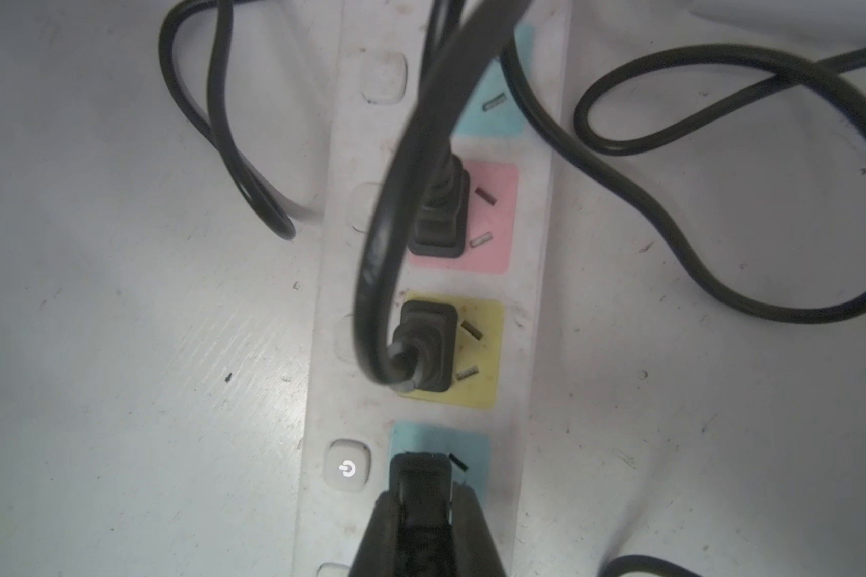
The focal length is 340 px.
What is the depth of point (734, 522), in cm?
13.4
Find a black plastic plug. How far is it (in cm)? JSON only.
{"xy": [429, 320], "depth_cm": 11.1}
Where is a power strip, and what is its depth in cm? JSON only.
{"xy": [466, 421], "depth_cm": 12.0}
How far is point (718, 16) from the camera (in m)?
0.130
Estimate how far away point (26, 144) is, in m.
0.173
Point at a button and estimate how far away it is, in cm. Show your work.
Pixel: (347, 455)
Edges: (342, 490), (351, 441)
Apparent size = sqrt((351 - 342)^2 + (490 - 441)^2) = 50 px
Actual size ≈ 1.8 cm
Depth = focal length * actual size / apparent size = 340 * 1.8 / 50 = 12.2 cm
